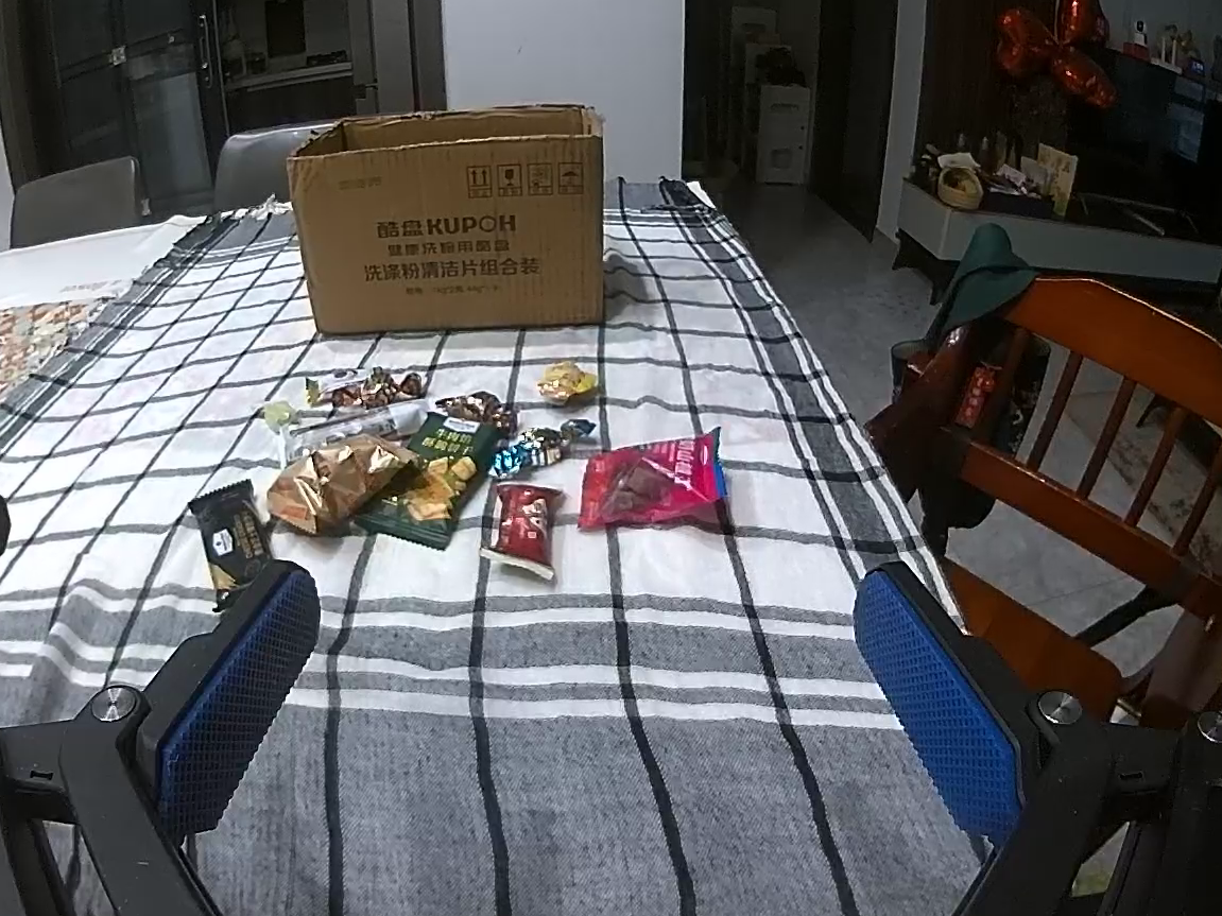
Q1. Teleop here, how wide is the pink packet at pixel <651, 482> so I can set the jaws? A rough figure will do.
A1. 4 cm

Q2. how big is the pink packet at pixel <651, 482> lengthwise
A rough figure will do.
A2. 7 cm

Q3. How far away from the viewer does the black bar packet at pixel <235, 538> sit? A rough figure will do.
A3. 30 cm

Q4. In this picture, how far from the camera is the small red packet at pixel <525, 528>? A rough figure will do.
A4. 30 cm

